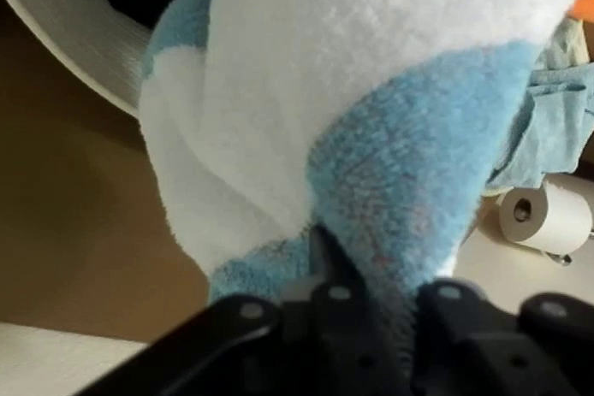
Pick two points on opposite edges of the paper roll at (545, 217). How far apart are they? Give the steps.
Physical span ≈ 11.5 cm
Edges: (537, 249), (555, 186)
Span in the image = √((555 - 537)² + (249 - 186)²) = 66 px
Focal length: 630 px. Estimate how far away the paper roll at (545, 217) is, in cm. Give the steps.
Distance from the camera = focal length × physical span / span in the image = 630 × 11.5 / 66 = 109.8 cm
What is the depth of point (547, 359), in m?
0.100
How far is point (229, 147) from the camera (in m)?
0.159
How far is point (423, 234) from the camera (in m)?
0.137
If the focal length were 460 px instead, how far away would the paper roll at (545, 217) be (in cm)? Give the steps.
Distance from the camera = focal length × physical span / span in the image = 460 × 11.5 / 66 = 80.2 cm
